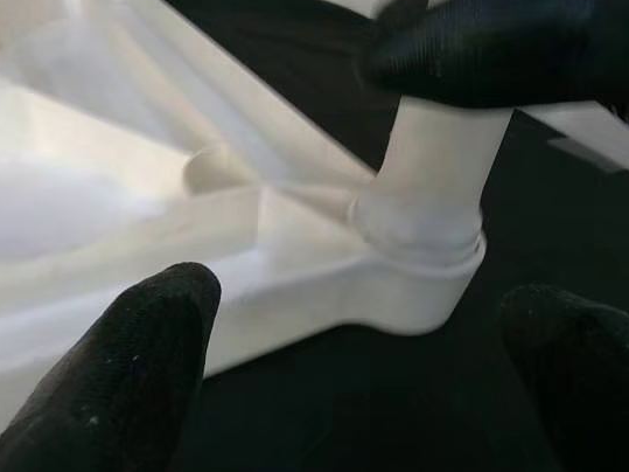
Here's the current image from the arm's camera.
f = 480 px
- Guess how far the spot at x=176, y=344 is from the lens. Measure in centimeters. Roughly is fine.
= 8
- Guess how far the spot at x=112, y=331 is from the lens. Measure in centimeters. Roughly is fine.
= 7
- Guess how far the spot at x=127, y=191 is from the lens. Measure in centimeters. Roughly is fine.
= 23
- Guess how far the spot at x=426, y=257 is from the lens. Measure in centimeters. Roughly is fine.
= 19
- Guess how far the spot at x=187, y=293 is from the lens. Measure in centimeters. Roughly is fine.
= 8
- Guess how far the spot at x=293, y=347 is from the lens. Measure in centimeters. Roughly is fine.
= 20
